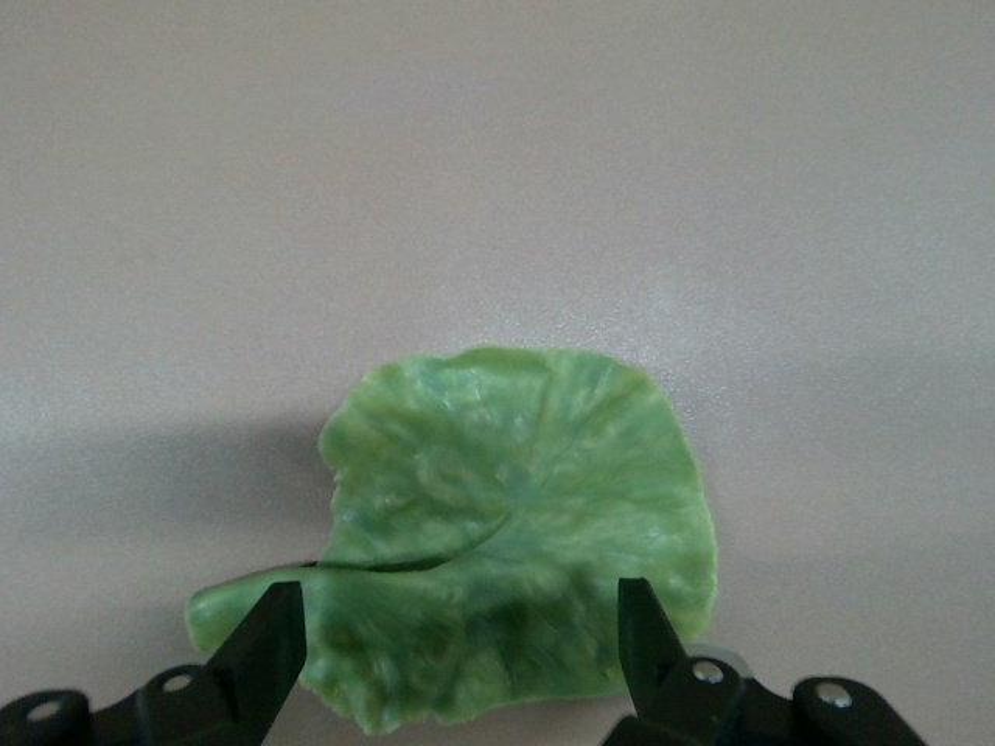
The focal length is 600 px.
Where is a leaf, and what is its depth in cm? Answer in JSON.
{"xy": [513, 481], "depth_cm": 17.4}
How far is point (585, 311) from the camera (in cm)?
18.2
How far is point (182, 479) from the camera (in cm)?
17.5
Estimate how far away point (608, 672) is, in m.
0.167
